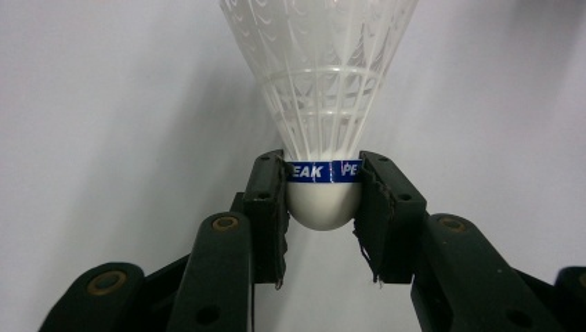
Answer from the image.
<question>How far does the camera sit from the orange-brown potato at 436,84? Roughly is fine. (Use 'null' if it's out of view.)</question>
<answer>null</answer>
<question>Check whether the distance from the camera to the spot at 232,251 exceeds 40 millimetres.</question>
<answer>Yes</answer>
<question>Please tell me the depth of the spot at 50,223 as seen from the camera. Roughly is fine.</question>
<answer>Maybe 152 millimetres.</answer>
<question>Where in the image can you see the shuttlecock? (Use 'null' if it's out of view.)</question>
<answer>325,104</answer>
